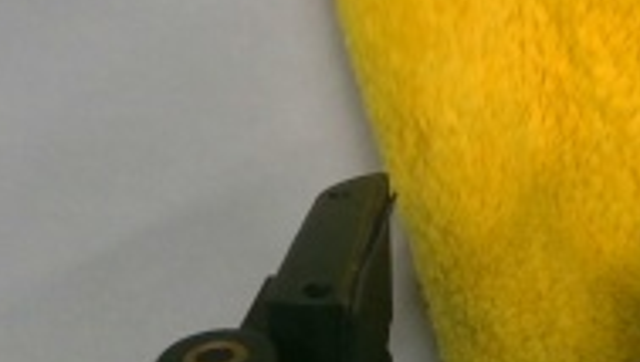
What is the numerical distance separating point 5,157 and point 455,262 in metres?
0.08

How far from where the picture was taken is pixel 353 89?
125mm

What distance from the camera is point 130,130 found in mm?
136

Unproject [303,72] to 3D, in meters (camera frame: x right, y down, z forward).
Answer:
(-0.003, -0.020, 0.139)

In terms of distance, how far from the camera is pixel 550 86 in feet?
0.41

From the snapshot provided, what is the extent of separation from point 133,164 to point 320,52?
0.04 m

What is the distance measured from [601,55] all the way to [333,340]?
0.09 metres

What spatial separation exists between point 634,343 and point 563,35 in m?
0.06

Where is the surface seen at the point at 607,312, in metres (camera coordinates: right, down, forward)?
(0.044, 0.020, 0.107)

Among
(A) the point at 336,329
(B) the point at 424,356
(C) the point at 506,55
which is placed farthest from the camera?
(C) the point at 506,55

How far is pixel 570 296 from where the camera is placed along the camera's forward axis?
10.9 cm

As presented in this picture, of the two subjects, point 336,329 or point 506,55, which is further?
point 506,55

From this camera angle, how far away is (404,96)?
121 millimetres

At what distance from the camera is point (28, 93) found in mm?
138

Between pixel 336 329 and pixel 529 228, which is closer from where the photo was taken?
pixel 336 329

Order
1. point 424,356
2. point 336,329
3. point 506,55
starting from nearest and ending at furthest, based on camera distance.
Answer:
1. point 336,329
2. point 424,356
3. point 506,55

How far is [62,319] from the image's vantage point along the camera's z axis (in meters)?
0.12

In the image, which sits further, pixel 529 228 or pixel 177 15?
pixel 177 15

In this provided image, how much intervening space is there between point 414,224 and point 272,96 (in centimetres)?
4.0

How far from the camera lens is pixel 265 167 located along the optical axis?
13.3 cm

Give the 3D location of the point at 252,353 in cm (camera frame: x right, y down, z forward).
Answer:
(-0.6, 1.6, 7.1)

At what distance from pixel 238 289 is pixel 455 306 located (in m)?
0.04

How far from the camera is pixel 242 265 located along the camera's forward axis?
0.416 ft
